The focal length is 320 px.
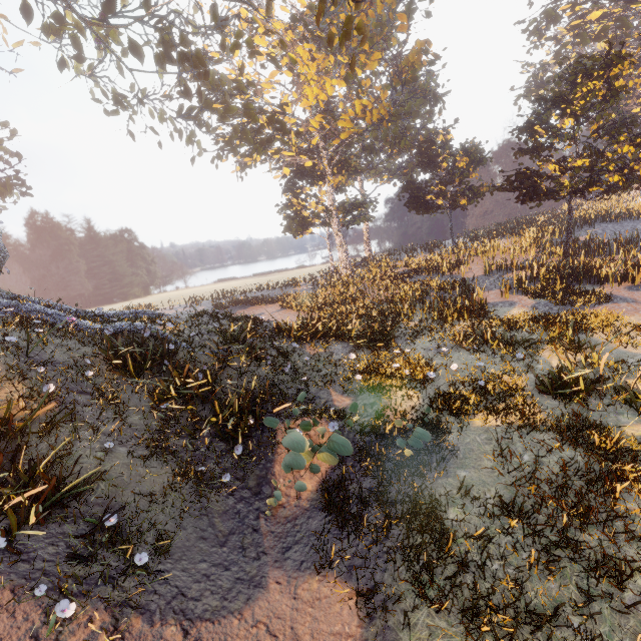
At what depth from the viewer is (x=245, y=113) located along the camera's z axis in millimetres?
23141

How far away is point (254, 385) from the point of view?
10164mm

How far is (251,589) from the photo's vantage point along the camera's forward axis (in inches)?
228

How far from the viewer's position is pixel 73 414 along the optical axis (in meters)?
7.51

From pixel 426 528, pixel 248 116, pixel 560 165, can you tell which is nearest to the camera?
pixel 426 528

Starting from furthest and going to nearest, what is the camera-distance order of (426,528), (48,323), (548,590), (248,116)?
(248,116)
(48,323)
(426,528)
(548,590)

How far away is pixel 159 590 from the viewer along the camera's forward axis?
17.5ft

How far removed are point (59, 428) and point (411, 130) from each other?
111 ft

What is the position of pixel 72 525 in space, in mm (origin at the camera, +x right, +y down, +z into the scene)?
(-4378, 3617, 5660)

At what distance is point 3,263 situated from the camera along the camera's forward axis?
10570 mm

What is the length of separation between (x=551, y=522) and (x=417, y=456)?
2.78 m

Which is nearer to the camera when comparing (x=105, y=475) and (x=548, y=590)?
(x=548, y=590)

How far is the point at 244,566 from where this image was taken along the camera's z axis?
622cm

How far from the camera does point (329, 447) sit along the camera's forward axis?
21.4 feet

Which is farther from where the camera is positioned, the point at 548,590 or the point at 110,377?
the point at 110,377

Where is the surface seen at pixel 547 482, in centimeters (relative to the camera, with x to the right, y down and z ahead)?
(462, 329, 652)

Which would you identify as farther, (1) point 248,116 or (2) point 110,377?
(1) point 248,116

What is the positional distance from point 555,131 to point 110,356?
26.1 metres

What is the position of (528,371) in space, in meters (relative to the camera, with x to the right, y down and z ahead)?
(6.73, 1.64, 10.38)

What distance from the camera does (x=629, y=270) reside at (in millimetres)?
18141

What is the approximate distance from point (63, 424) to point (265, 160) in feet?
114

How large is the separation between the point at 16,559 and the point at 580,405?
12.2m

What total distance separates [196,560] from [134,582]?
1083 mm
